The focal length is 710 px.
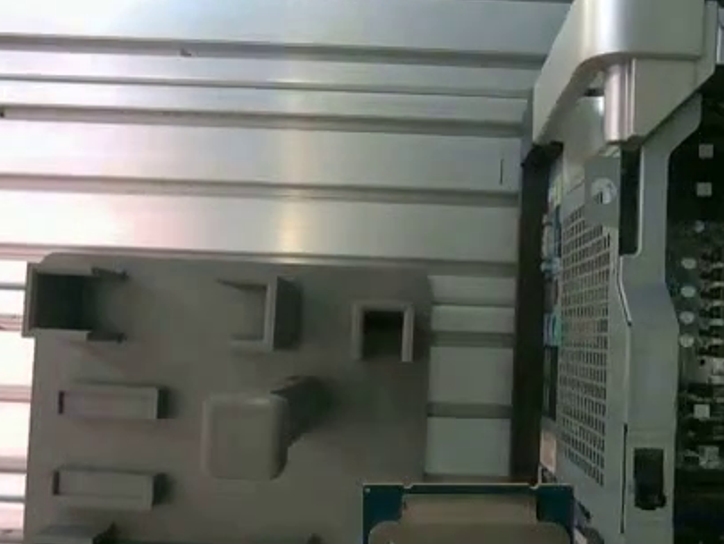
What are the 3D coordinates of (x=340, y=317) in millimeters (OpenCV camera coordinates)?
(-11, 25, 392)

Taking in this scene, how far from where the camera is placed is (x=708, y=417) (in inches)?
13.95

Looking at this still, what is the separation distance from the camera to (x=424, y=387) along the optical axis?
1.269ft

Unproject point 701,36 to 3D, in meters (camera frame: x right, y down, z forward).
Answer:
(0.112, -0.077, 0.226)

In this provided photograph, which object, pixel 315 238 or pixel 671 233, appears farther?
pixel 315 238

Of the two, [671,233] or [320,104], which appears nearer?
[671,233]

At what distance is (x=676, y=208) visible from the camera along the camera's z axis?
0.368m

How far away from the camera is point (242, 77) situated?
0.415 m

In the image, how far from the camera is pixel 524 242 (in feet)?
1.231

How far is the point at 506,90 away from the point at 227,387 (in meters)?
0.228

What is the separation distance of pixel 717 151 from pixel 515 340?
15.0cm

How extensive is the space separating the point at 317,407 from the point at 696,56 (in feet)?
0.841

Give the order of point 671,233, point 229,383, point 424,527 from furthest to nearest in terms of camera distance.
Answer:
point 229,383 → point 671,233 → point 424,527

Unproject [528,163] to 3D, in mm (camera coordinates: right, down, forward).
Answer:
(89, -57, 374)

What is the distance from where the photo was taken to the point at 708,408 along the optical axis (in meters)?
0.344

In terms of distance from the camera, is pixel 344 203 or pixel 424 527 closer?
pixel 424 527

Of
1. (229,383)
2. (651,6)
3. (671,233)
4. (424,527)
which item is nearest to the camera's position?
(424,527)

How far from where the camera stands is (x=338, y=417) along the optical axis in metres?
0.389

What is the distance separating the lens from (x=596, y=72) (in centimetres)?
24.6

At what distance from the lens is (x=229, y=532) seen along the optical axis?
0.387 m

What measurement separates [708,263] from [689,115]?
15.3cm

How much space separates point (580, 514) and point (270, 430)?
0.127 meters

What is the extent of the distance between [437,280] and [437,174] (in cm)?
6.0
